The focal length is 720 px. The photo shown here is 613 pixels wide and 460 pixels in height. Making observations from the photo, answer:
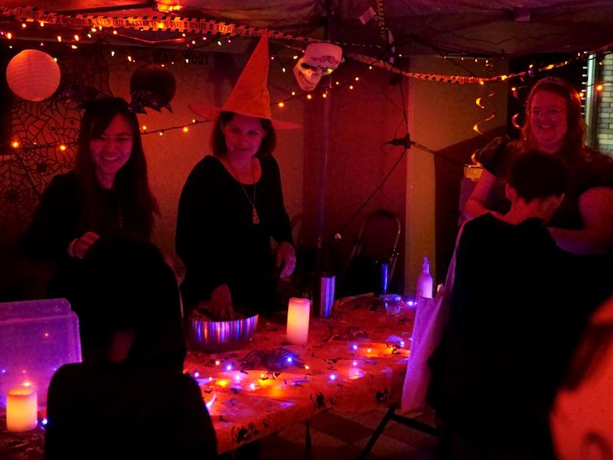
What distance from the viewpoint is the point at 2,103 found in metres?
4.64

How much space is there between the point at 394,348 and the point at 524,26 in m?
2.54

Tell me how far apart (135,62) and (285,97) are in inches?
51.5

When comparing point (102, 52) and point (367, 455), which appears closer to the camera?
point (367, 455)

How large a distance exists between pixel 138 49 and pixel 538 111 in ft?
10.5

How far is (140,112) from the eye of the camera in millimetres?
3142

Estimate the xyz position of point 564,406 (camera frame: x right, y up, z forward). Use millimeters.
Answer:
(268, -184, 756)

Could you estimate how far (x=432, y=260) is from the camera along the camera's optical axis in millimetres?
5691

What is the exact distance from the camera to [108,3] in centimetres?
360

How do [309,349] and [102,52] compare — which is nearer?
[309,349]

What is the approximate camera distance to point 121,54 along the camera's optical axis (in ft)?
16.7

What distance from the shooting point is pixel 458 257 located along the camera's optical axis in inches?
90.7

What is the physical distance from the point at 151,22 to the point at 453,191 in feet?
9.58

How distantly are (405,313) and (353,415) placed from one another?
1.19 m

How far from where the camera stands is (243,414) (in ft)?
6.84

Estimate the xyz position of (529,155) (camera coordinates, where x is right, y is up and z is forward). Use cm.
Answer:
(72, 24, 235)

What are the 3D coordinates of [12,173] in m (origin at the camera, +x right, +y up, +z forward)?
(-1.95, 0.37, 4.72)

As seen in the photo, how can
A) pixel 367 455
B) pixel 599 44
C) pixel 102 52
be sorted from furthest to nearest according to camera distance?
pixel 102 52 → pixel 599 44 → pixel 367 455

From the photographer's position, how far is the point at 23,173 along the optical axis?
4.76 m

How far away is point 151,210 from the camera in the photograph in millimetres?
2847

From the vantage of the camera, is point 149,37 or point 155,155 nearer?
point 149,37

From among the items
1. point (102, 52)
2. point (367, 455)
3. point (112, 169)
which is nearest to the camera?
point (112, 169)

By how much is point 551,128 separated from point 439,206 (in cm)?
273
